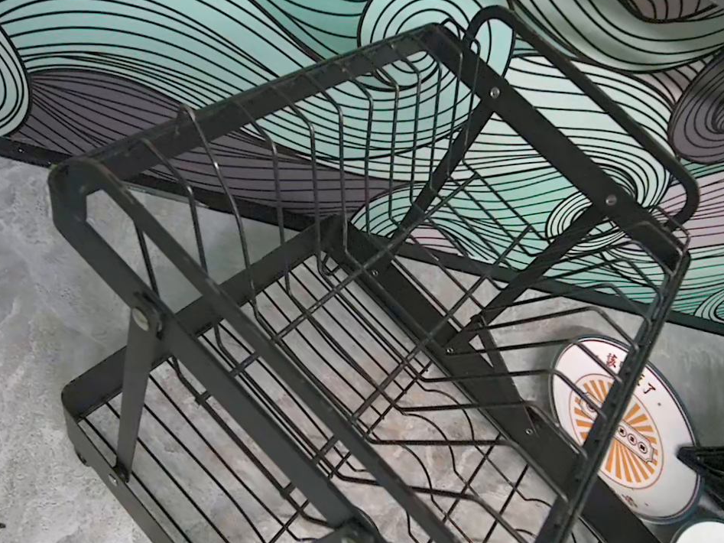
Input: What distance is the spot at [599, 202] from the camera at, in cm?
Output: approx. 33.0 cm
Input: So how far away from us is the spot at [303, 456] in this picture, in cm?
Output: approx. 15.0 cm
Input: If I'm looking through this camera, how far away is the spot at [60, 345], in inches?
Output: approx. 14.9 in
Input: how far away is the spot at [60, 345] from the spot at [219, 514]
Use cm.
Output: approx. 17.1 cm
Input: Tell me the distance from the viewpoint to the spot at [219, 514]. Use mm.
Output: approx. 348 mm
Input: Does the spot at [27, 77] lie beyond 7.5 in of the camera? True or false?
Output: true
